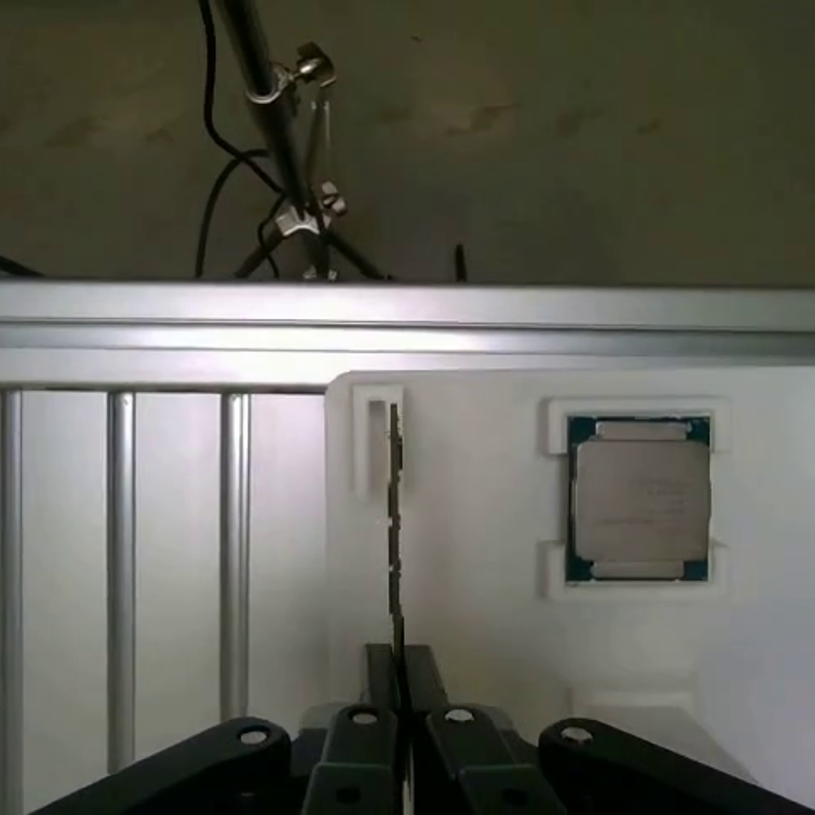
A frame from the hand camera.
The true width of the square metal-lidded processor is 4 cm.
